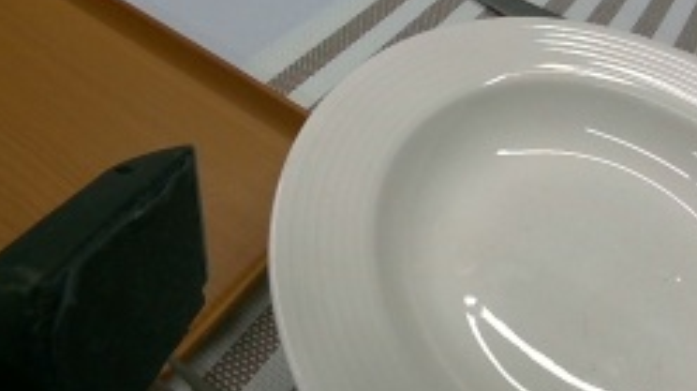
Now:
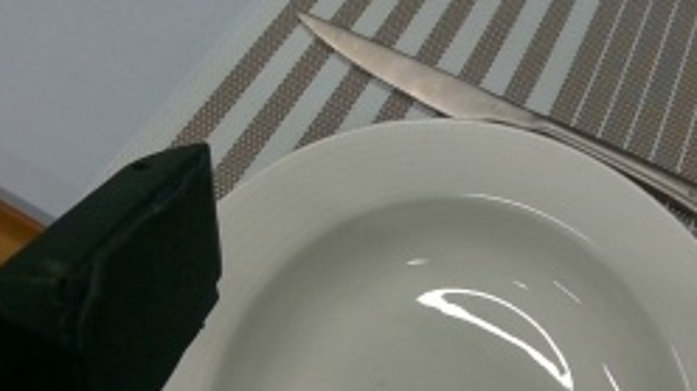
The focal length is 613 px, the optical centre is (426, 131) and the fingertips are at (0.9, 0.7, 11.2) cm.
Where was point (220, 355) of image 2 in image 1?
[378, 188]
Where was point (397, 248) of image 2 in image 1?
[525, 118]
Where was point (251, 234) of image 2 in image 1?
[390, 95]
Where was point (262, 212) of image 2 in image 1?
[398, 78]
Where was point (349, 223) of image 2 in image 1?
[479, 94]
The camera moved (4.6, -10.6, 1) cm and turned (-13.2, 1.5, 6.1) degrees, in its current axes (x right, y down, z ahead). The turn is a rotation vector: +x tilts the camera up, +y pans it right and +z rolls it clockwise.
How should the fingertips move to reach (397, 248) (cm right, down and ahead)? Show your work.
Match in image 1: (525, 118)
Lens distortion: small
With the camera's turn undone = (525, 118) rotated by (13.2, -1.5, -6.1) degrees = (502, -36)
Shift in y = -36 − 248 = -284 px
Pixels from centre = -36 − 131 = -167 px
Depth = (focal length × move down − pixels from centre × move ahead) ÷ shift = (613 × (-10.6) − (-167) × 1) ÷ (-284) = (-6497.8 − (-167)) ÷ (-284) = -6330.8 ÷ (-284) = 22.3 cm
Right of the camera = (x − centre x) × depth ÷ focal length = (397 − 426) × 22.3 ÷ 613 = -1.1 cm
Down from the camera = (y − centre y) × depth ÷ focal length = (248 − 131) × 22.3 ÷ 613 = 4.3 cm
From the fingertips = (right, down, depth) − fingertips = (-1.1, 4.3, 22.3) − (0.9, 0.7, 11.2) = (-2.0, 3.6, 11.1) cm
Between the fingers? no
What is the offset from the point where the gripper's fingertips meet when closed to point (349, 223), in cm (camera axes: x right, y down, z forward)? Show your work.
Match in image 1: (479, 94)
Lens distortion: small
With the camera's turn undone = (479, 94) rotated by (13.2, -1.5, -6.1) degrees = (453, -57)
Shift in y = -57 − 223 = -280 px
Pixels from centre = -57 − 131 = -188 px
Depth = (focal length × move down − pixels from centre × move ahead) ÷ shift = (613 × (-10.6) − (-188) × 1) ÷ (-280) = (-6497.8 − (-188)) ÷ (-280) = -6309.8 ÷ (-280) = 22.5 cm
Right of the camera = (x − centre x) × depth ÷ focal length = (349 − 426) × 22.5 ÷ 613 = -2.8 cm
Down from the camera = (y − centre y) × depth ÷ focal length = (223 − 131) × 22.5 ÷ 613 = 3.4 cm
From the fingertips = (right, down, depth) − fingertips = (-2.8, 3.4, 22.5) − (0.9, 0.7, 11.2) = (-3.7, 2.7, 11.3) cm
Between the fingers? no
